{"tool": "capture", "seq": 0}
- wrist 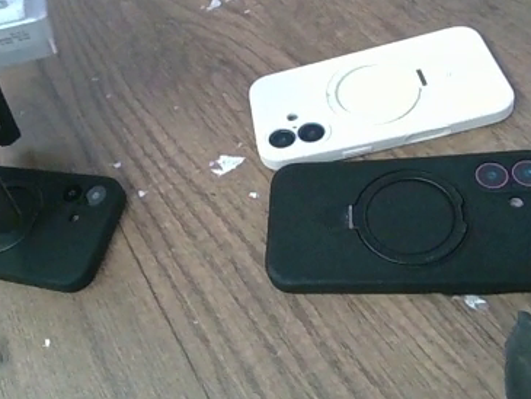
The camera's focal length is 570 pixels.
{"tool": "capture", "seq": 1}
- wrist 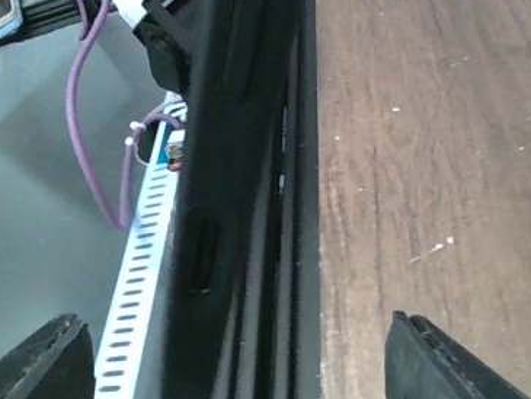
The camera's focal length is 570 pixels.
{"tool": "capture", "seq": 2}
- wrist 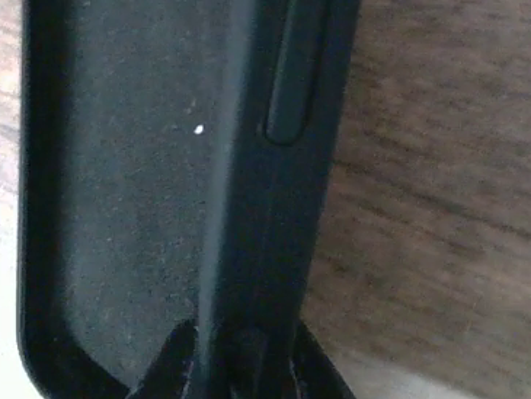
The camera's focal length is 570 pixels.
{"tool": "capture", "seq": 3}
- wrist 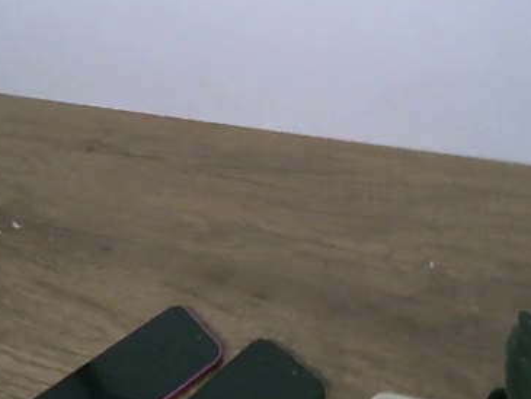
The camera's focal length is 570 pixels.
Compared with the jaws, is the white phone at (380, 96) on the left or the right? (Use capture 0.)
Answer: right
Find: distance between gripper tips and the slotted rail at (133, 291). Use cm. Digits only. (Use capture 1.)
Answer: 38.3
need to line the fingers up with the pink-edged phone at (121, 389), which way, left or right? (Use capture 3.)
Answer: left
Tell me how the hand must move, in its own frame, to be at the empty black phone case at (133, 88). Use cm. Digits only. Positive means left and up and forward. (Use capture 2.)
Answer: [2.0, 3.6, 2.9]
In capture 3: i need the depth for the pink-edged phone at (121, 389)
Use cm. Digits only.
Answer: 42.3
